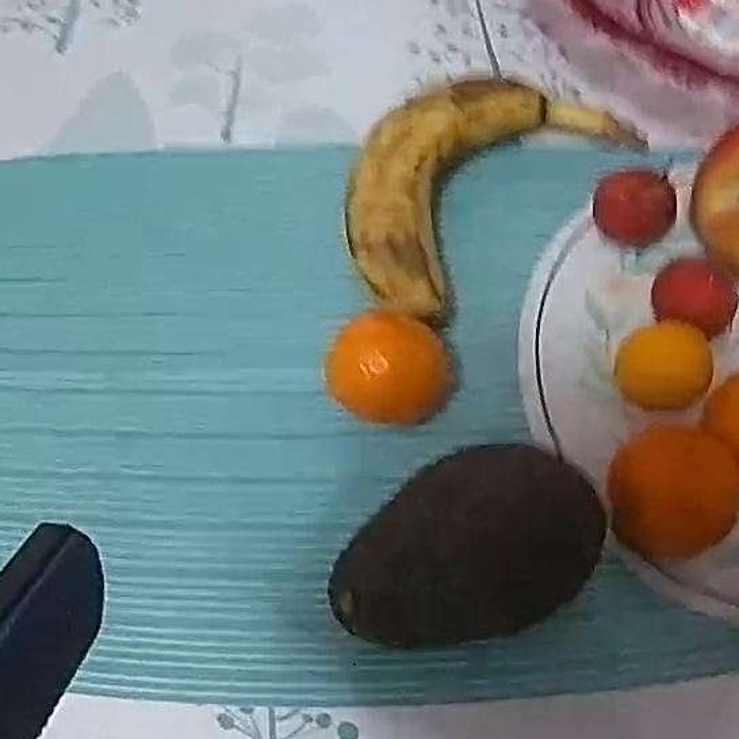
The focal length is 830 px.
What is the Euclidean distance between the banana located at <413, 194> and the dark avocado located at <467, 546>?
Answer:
14.2 centimeters.
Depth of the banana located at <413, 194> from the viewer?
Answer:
31.1 centimeters.
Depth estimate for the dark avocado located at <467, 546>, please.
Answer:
21.6 centimeters.
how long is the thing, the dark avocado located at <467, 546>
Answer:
8.3 centimeters.
